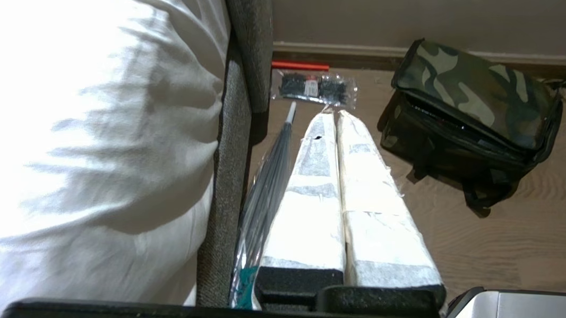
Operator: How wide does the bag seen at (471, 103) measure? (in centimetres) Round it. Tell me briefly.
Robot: The bag seen at (471, 103) measures 32 cm across.
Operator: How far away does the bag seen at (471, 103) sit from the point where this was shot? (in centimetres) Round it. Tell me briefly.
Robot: From where the picture was taken, the bag seen at (471, 103) is about 70 cm away.
